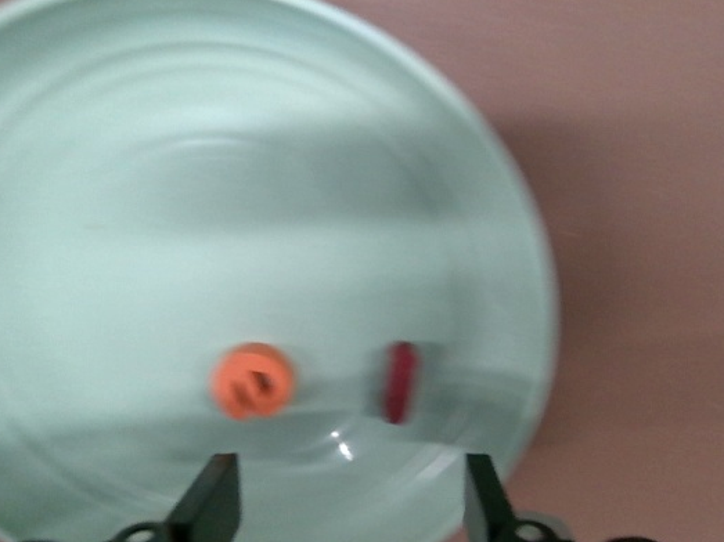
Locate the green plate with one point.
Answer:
[104, 103]

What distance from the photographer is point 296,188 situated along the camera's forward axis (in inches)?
6.26

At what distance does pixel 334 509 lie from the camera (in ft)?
0.648

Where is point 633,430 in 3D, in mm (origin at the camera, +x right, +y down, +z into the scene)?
(102, 60, 196)

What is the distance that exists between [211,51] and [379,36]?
0.145 feet

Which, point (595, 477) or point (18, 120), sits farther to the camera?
point (595, 477)

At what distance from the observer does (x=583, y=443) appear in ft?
0.648

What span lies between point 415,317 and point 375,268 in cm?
2.1

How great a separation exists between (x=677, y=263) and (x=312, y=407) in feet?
0.437

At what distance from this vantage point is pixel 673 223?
0.558 feet

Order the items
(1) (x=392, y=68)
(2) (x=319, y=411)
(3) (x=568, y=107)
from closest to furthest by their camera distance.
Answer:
1. (1) (x=392, y=68)
2. (3) (x=568, y=107)
3. (2) (x=319, y=411)

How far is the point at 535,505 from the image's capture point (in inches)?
8.14

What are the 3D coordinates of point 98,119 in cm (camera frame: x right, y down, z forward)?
(-7.1, -4.1, 14.8)

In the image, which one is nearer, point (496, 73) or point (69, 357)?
point (496, 73)

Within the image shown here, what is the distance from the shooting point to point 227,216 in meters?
0.162

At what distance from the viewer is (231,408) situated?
0.572 ft

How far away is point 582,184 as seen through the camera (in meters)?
0.166

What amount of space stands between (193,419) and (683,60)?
7.62 inches
